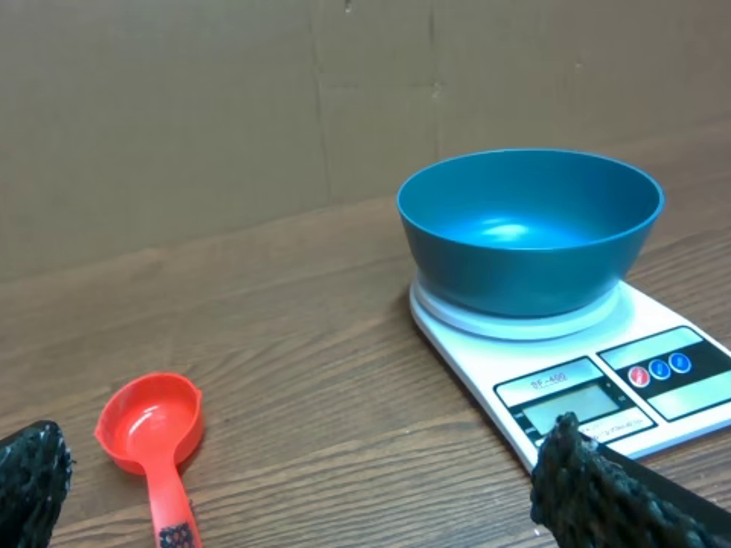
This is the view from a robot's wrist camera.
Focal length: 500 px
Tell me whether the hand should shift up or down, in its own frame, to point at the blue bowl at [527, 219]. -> Down.
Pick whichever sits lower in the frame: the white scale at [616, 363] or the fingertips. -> The fingertips.
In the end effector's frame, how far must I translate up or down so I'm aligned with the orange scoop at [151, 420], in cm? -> 15.8 cm down.
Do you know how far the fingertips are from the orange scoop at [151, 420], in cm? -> 26.1 cm.
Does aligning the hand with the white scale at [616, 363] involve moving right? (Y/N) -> Y.
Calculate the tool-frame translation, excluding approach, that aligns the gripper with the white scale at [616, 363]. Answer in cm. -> 18.6 cm to the right and 10.8 cm down.
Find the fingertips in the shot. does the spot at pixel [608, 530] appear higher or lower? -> Lower.
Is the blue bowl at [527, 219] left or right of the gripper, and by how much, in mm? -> 178 mm to the right.
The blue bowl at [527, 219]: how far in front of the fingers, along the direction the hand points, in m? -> 0.315 m.
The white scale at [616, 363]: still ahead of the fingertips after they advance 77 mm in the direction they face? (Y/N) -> Y.
